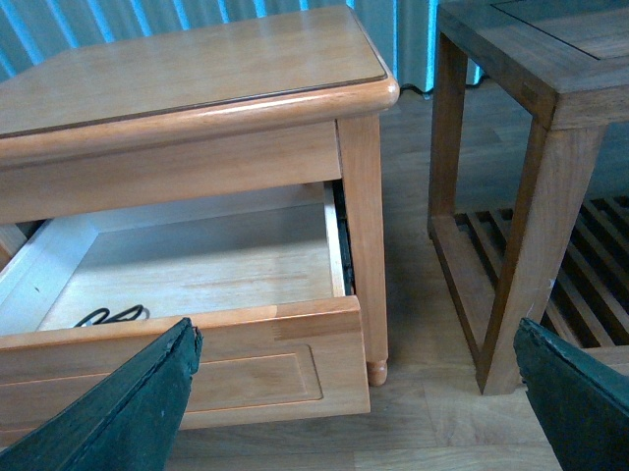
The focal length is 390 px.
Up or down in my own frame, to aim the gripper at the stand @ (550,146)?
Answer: You'd move down.
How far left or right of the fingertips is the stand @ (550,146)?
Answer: Best guess: 0.193 metres right.
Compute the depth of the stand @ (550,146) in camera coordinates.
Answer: Around 0.332 metres.
